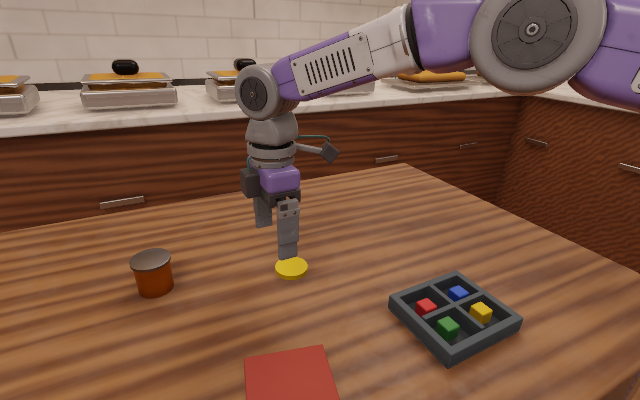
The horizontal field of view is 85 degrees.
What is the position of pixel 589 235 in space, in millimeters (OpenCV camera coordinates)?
(1663, 219, 2168)

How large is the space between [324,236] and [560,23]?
568mm

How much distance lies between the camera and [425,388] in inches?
17.42

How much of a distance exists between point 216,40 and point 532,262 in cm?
201.3

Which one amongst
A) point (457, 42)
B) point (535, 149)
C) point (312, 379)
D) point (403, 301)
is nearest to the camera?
point (457, 42)

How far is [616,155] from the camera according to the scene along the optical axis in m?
1.971

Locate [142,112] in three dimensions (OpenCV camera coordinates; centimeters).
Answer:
(-68.9, -34.0, 136.4)

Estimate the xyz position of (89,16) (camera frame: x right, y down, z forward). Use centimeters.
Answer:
(-115.1, -91.6, 175.4)

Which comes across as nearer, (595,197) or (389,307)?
(389,307)

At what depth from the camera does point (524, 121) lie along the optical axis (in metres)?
2.398

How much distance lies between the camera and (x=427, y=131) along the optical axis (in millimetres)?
2091

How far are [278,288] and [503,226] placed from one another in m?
0.556

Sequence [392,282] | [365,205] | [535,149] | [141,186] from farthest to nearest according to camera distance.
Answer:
[535,149], [141,186], [365,205], [392,282]

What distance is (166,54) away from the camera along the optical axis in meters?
1.973

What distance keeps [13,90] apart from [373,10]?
2113 millimetres

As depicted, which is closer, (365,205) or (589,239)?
(365,205)

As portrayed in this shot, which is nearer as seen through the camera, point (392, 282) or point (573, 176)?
point (392, 282)

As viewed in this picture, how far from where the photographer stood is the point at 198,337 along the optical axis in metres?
0.506

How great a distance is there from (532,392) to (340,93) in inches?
62.05

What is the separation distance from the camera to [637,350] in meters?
0.506

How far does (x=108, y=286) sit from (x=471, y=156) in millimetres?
2294

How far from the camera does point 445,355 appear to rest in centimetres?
46.5

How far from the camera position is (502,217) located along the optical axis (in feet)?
2.846
